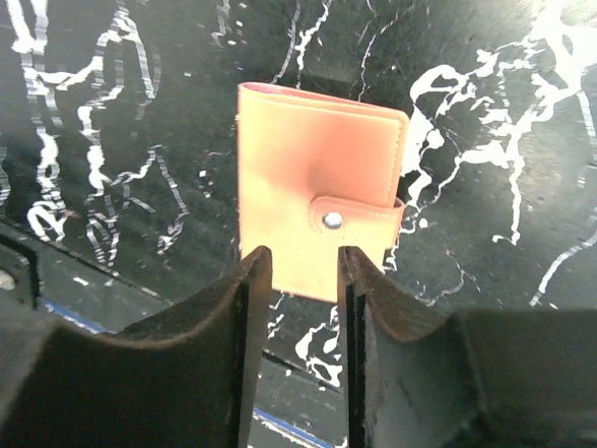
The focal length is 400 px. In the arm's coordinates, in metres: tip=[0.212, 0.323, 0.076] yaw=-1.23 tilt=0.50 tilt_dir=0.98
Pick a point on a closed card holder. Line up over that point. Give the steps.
Closed card holder: pixel (317, 204)
Where the gripper would land: (331, 208)
Error right in the image ≈ -0.006 m
Error up in the image ≈ 0.000 m
Image right, in the arm's axes = (cos(yaw), sin(yaw)) = (cos(-1.23), sin(-1.23)) = (0.334, -0.942)
Image up, in the arm's axes = (-sin(yaw), cos(yaw)) = (0.942, 0.334)
Move = error right × image right + error up × image up = -0.006 × (0.334, -0.942) + 0.000 × (0.942, 0.334) = (-0.002, 0.006) m
Goal = tip + move = (0.212, 0.323) + (-0.002, 0.006) = (0.210, 0.329) m
Distance to move = √((-0.002)² + 0.006²) = 0.006 m
Lined up to begin with (within 0.02 m)? 0.006 < 0.02, so yes
